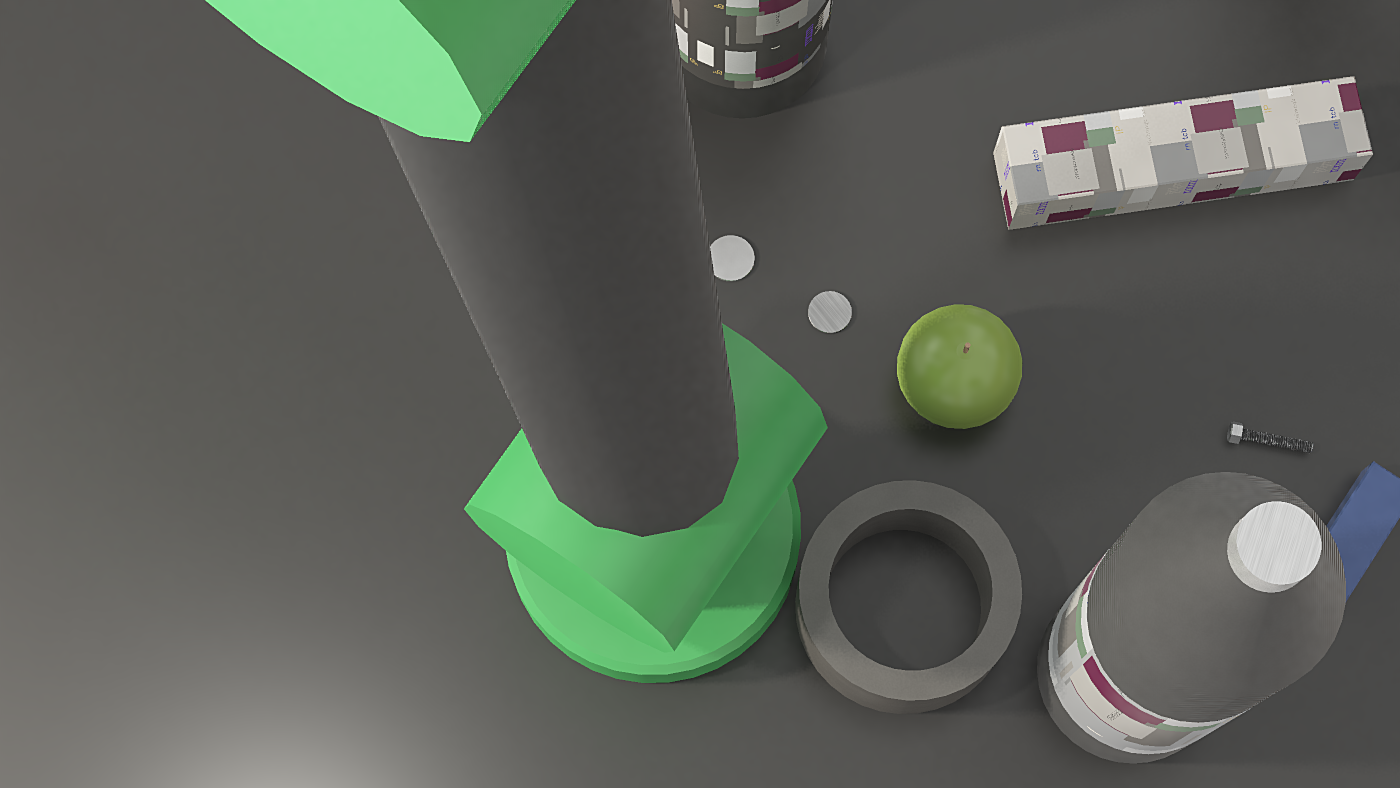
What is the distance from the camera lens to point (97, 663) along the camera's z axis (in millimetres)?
1152

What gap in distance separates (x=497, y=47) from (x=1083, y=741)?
0.731 meters

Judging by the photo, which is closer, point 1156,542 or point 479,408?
point 1156,542

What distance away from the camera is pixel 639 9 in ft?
1.849

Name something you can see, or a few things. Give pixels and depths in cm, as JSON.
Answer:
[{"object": "bottle", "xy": [1192, 618], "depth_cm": 89.3}, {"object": "block", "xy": [1365, 520], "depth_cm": 114.6}]

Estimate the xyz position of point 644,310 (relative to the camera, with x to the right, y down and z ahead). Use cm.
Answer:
(-1.7, -2.5, 72.3)

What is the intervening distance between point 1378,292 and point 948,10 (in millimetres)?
260

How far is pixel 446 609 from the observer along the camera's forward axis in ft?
3.801

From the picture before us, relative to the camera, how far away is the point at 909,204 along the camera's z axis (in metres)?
1.211

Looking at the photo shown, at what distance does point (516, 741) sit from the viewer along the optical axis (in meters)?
1.142

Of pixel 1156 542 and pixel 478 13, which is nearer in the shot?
pixel 478 13

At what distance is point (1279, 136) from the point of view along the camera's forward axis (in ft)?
3.870

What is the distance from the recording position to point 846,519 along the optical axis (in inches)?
44.12

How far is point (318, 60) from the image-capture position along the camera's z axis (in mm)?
515

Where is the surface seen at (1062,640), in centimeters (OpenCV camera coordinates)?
(16.1, 11.0, 106.8)

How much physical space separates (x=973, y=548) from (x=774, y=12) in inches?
10.50

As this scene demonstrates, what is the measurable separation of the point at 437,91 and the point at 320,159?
2.476 feet

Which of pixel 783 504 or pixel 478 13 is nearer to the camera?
pixel 478 13
